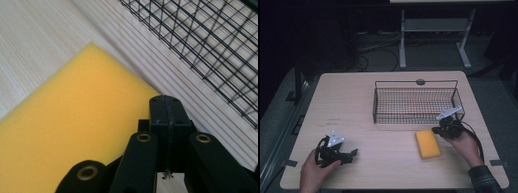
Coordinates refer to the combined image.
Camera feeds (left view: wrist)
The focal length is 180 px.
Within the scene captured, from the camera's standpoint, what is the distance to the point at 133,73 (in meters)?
0.148

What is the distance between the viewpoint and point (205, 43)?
0.490ft

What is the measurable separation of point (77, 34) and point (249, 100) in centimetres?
15.8

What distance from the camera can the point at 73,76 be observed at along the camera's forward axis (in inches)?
5.42

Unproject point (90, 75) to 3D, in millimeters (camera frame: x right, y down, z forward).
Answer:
(-29, -16, 137)

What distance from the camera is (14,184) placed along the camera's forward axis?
10.1 centimetres

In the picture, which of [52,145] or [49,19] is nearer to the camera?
[52,145]

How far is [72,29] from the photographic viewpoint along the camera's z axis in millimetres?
168

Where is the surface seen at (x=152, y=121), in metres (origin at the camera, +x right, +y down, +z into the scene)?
(0.011, 0.011, 0.076)

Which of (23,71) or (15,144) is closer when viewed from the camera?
(15,144)

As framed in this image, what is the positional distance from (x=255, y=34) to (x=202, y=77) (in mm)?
68

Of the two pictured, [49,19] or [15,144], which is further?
[49,19]

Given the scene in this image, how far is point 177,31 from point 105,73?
0.254ft

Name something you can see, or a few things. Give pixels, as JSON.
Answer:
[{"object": "sponge", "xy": [59, 133]}, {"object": "basket mesh", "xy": [249, 60]}]

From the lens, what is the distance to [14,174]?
103 mm

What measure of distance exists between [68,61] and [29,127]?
0.209 ft

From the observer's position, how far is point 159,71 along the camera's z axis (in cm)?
14.6

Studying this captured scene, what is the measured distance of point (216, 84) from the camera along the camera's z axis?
0.452 feet
